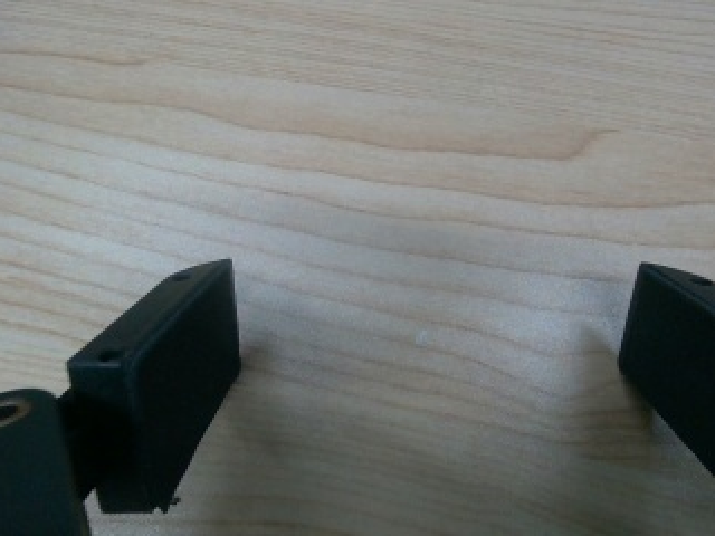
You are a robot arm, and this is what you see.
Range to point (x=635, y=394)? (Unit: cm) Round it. Around 12cm
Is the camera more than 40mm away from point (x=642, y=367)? Yes
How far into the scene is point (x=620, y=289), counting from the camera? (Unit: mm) Around 123mm
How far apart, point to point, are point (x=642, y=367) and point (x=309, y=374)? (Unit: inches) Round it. Around 3in
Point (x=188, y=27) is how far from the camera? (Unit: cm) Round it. Around 16cm
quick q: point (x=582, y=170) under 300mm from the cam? Yes
